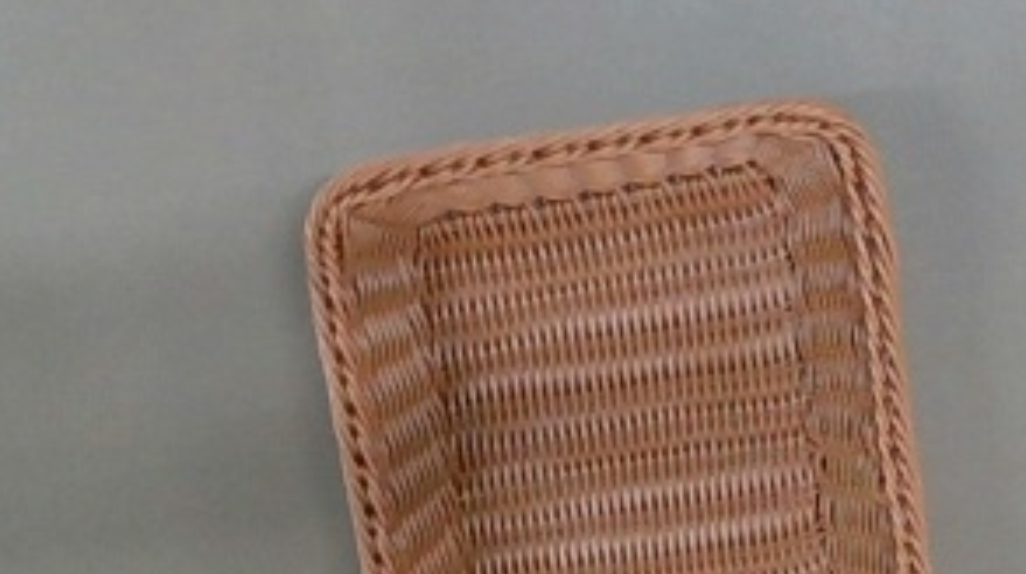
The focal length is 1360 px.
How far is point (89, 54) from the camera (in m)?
0.609
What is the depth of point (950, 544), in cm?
63.9
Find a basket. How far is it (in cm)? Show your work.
Position in the image: (611, 344)
Edge pixels: (362, 543), (917, 464)
Size in pixels = sqrt((917 - 362)^2 + (543 - 464)^2) = 561 px
True size: about 23.6 cm
Distance = focal length * true size / size in pixels = 1360 * 23.6 / 561 = 57.2 cm
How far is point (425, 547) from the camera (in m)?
0.595
